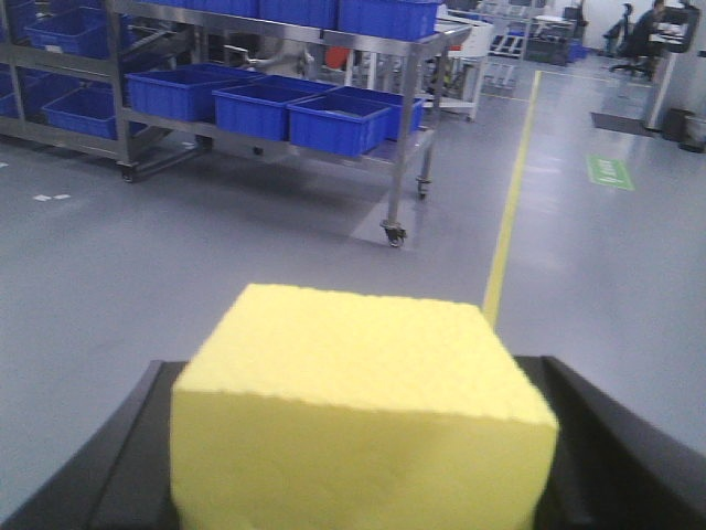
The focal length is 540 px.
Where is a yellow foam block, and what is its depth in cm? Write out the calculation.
Position in the image: (332, 411)
Opposite edges: (172, 407), (547, 407)
Size in pixels = 547 - 172 = 375 px
True size: about 5.4 cm
Depth = focal length * true size / size in pixels = 540 * 5.4 / 375 = 7.8 cm
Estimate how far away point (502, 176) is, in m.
3.34
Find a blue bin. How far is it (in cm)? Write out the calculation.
Position in the image: (334, 124)
Opposite edges: (291, 116), (385, 133)
Size in pixels = sqrt((385 - 291)^2 + (133 - 116)^2) = 96 px
True size: about 43.7 cm
Depth = focal length * true size / size in pixels = 540 * 43.7 / 96 = 245.8 cm
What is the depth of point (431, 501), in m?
0.08
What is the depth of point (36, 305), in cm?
178.1
